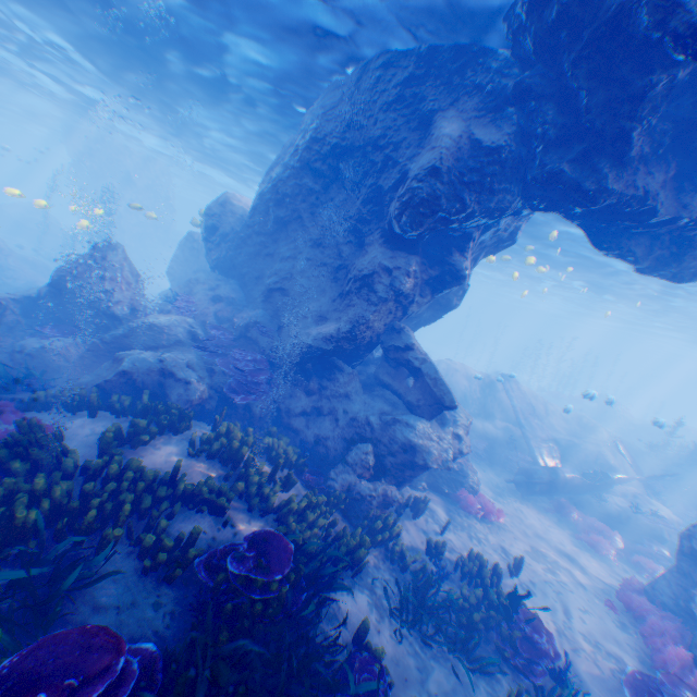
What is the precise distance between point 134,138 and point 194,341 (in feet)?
103

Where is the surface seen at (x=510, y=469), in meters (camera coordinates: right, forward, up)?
(8.69, 18.73, -6.53)

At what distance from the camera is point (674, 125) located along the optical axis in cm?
734

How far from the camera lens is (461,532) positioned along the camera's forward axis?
1126 centimetres

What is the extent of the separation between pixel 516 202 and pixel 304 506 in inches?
369

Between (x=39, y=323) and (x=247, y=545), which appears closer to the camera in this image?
(x=247, y=545)

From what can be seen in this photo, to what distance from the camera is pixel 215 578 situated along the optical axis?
5375 millimetres

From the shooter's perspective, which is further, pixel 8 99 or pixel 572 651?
pixel 8 99

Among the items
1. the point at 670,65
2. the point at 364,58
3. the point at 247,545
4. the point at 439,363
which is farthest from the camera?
the point at 439,363

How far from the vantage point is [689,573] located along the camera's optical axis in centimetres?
1005

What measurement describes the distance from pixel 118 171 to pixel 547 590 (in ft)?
161

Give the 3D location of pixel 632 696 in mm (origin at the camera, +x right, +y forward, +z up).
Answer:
(5899, 7246, -7235)

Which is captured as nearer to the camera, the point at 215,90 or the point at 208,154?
the point at 215,90

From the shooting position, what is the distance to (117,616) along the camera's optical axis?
4.47 m

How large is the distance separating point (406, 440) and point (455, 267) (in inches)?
223

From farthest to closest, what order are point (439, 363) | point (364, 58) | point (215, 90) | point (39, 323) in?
point (439, 363), point (215, 90), point (39, 323), point (364, 58)

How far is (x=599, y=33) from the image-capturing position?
609cm

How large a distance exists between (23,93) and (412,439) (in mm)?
41933

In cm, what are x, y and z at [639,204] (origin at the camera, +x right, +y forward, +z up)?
(675, 807, 334)

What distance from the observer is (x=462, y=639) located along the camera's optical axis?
680 cm

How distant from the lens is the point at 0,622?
3.77 meters

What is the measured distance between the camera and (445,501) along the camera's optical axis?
12.6m

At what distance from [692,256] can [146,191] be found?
46.8 meters
